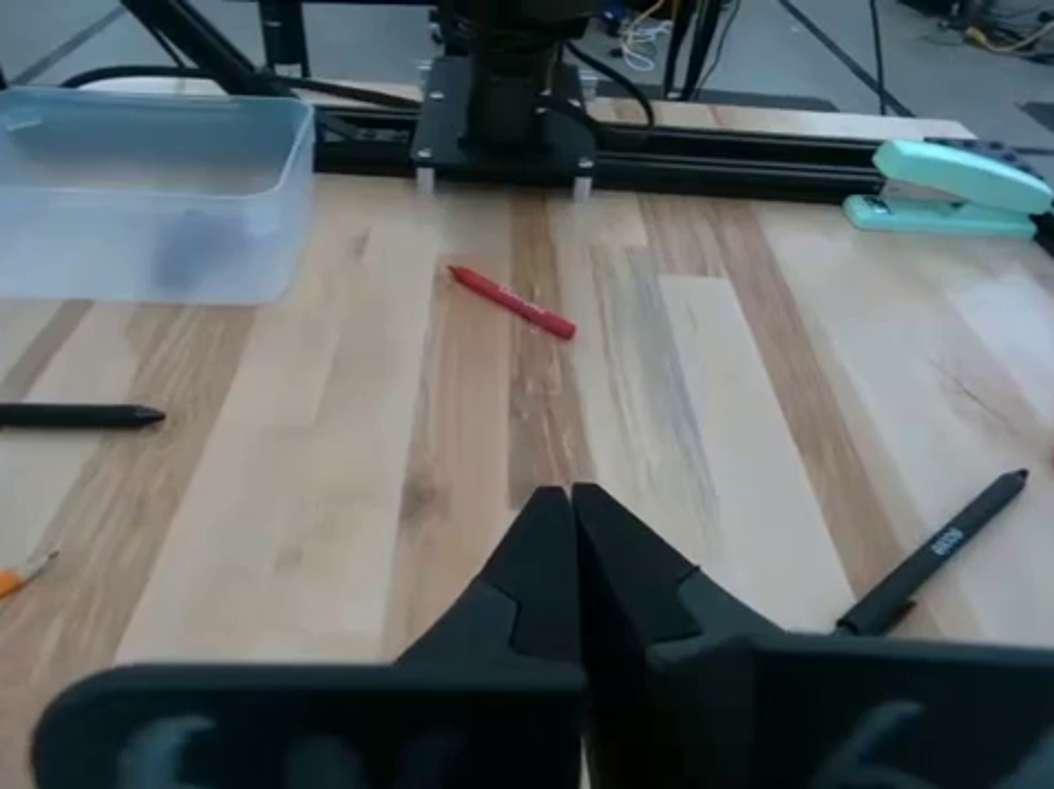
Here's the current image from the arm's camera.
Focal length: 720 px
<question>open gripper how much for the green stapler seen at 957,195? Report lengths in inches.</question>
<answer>2.1 in</answer>
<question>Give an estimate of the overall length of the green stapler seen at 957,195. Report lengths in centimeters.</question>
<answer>10.5 cm</answer>
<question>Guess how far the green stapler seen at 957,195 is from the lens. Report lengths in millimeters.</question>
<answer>469 mm</answer>
